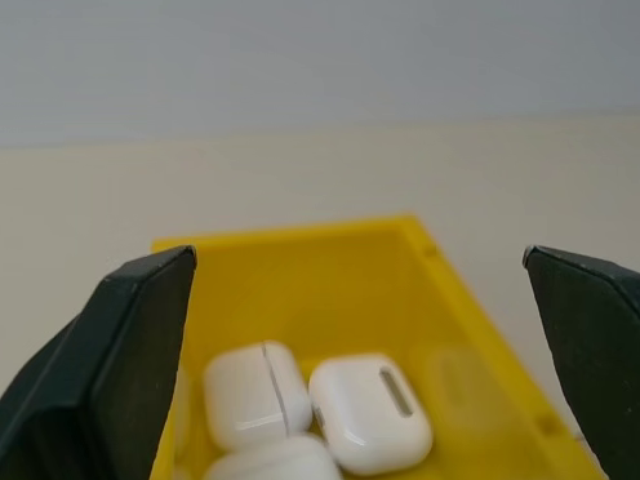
the small glossy white rounded case at (373, 423) how wide
In cm, please.
Answer: 4.0 centimetres
In this picture, how far from the camera is the small glossy white rounded case at (373, 423) in cm?
Answer: 19.5 centimetres
